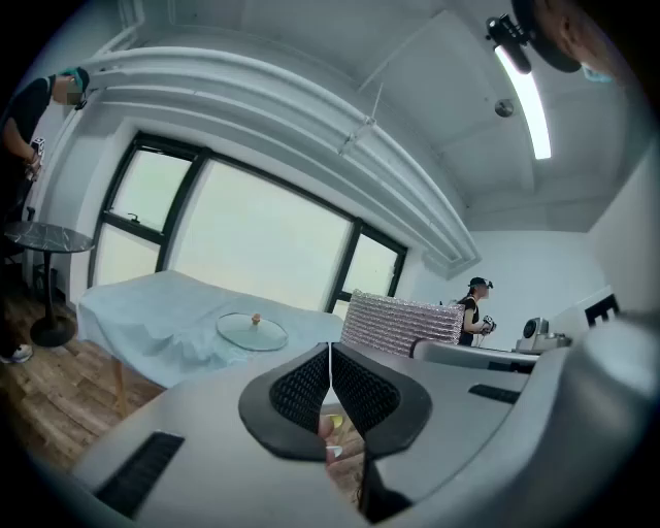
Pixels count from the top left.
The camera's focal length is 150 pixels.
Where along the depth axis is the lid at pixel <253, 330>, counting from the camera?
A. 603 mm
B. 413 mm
A

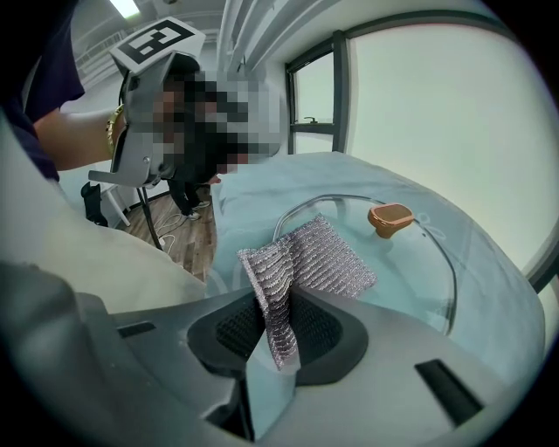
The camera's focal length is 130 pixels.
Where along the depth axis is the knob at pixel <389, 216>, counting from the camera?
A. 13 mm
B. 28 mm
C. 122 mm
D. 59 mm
C

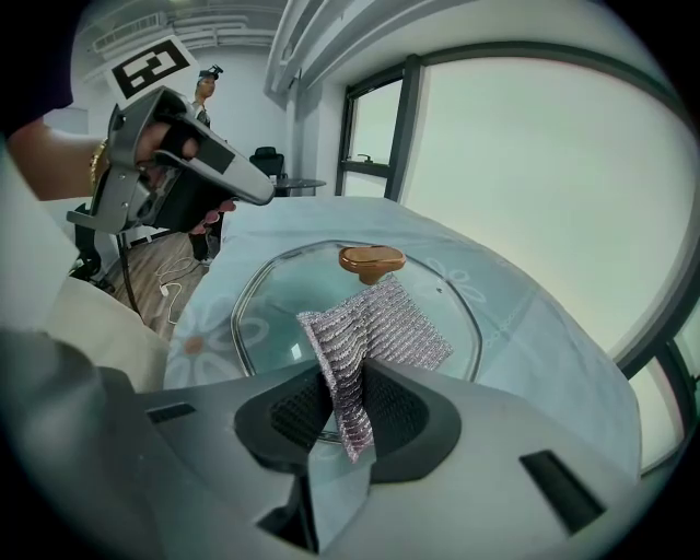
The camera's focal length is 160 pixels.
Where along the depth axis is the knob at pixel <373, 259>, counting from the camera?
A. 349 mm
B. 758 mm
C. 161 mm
C

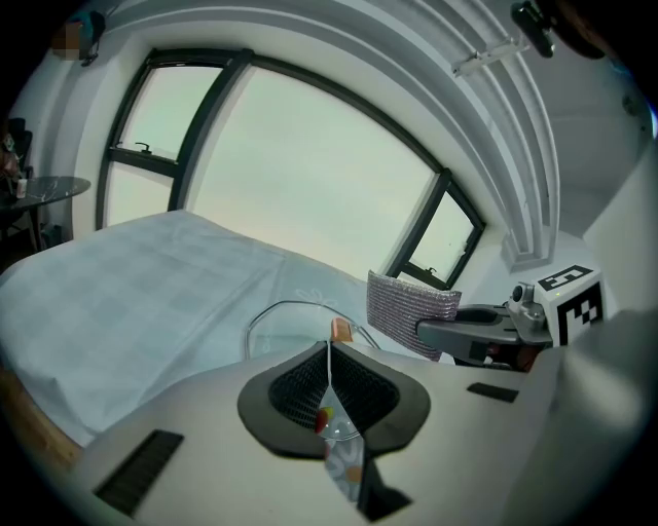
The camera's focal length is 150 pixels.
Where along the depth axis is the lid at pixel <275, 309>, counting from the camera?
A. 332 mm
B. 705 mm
A

